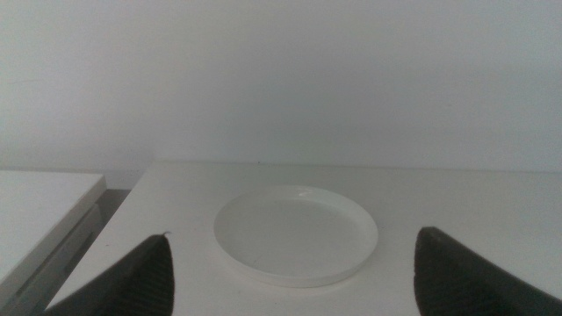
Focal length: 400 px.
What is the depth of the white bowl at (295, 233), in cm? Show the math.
Real size ~ 18.7 cm
Opposite edges: (214, 221), (373, 250)
Size in pixels = sqrt((373 - 214)**2 + (250 - 221)**2) = 162 px
Distance from the camera = focal length * real size / size in pixels = 400 * 18.7 / 162 = 46.2 cm
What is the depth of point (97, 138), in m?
0.64
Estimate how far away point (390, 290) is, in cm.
39.3
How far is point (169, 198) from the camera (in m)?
0.55
